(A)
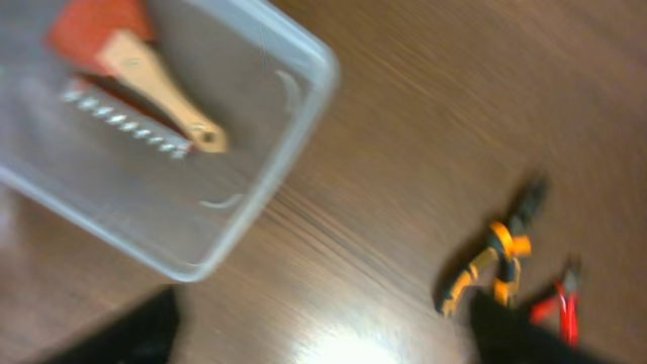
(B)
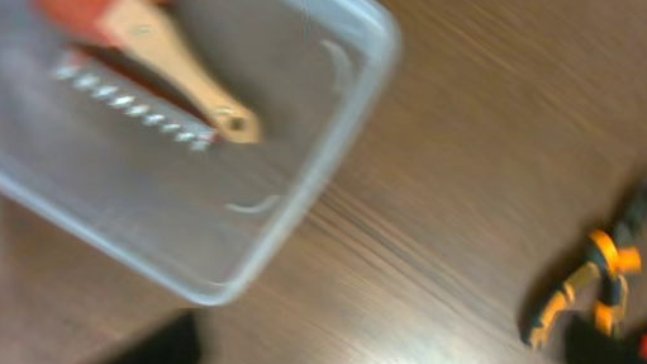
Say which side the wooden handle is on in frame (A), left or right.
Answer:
Left.
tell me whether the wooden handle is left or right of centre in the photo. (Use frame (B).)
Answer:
Left.
